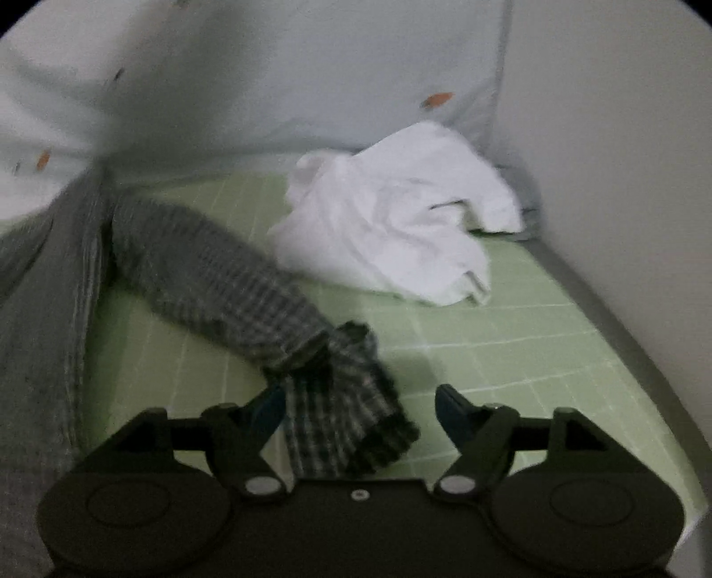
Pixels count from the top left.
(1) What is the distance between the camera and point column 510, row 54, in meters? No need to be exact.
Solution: Its depth is about 0.44 meters.
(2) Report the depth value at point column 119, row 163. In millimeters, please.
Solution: It's roughly 482 millimeters from the lens.
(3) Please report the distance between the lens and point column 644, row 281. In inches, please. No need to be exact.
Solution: Approximately 12 inches.
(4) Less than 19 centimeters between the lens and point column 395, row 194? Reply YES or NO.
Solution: NO
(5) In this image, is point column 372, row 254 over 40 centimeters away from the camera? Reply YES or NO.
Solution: NO
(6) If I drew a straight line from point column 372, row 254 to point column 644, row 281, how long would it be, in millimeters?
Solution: It's about 338 millimeters.
